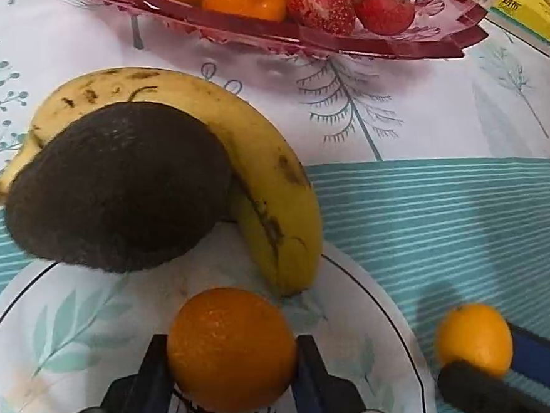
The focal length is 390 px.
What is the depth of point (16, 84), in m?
0.169
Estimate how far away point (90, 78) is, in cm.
14.3
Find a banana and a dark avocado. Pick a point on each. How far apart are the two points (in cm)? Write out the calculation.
Banana: at (272, 197), depth ≈ 13.7 cm
Dark avocado: at (129, 185), depth ≈ 10.8 cm
Offset across the image ≈ 4.5 cm
Depth offset = 13.7 - 10.8 = 2.9 cm
Straight-line distance = √(offset across the image² + depth offset²) = √(4.5² + 2.9²) = 5.4 cm
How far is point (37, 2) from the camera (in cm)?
19.4
